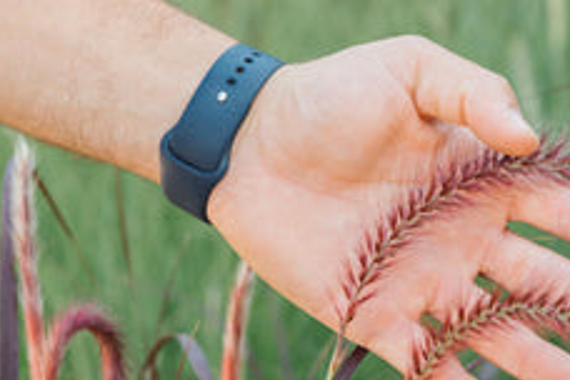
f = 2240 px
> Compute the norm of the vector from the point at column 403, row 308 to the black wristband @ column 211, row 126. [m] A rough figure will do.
0.10 m
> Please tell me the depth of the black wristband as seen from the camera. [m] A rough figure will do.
0.86 m
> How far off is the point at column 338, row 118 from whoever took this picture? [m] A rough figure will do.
0.83 m
